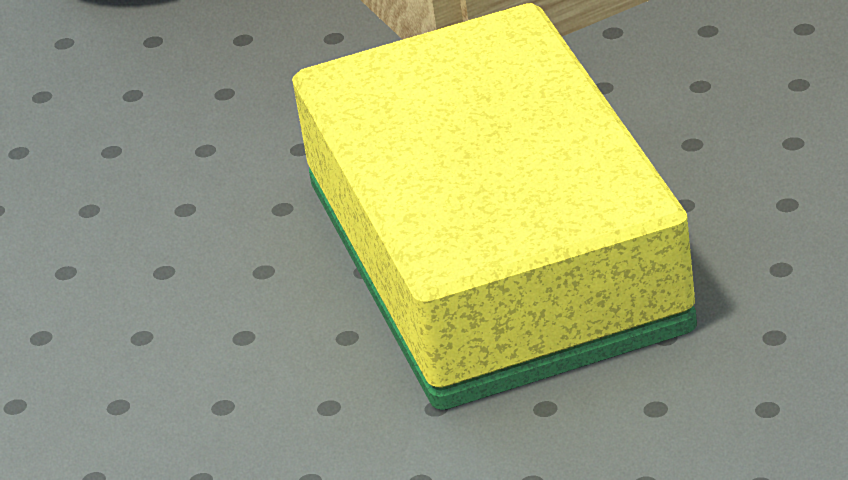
Prompt: Please give distance of the sponge at <495, 205> from the spot at <226, 36>.
Response: 16.2 centimeters.

Prompt: what is distance of the spot at <373, 243> to the camera
Response: 75.0 centimeters.

Prompt: Between the spot at <156, 186> and the spot at <553, 163>, how far is it?
Response: 12.5 centimeters.

Prompt: how far the spot at <472, 346> from the spot at <373, 243>
Response: 3.9 centimeters.

Prompt: Give me the depth of the sponge at <495, 205>.
Response: 74.0 centimeters.

Prompt: what depth is the spot at <226, 36> at
Response: 87.7 centimeters.

